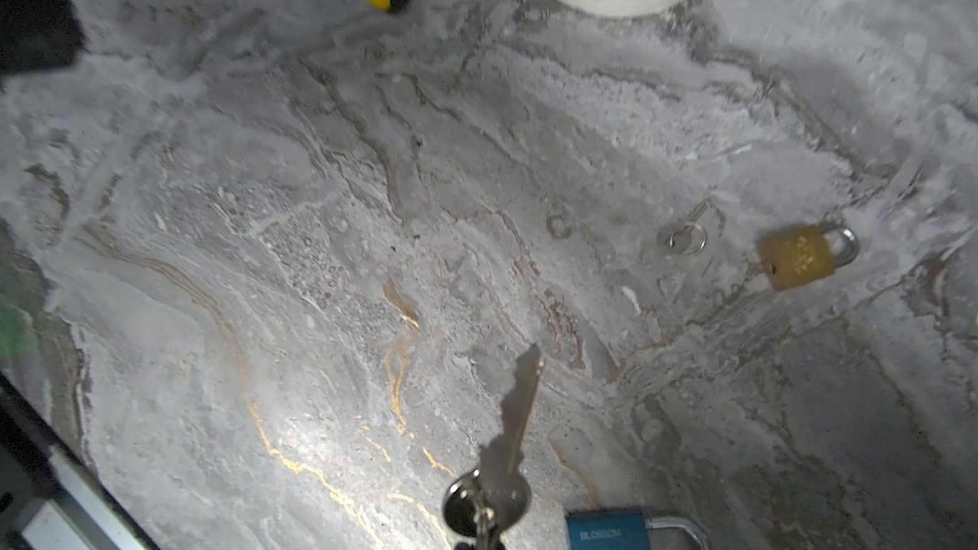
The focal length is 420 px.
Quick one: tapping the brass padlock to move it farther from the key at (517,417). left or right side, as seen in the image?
left
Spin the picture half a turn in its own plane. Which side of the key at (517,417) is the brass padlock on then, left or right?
left
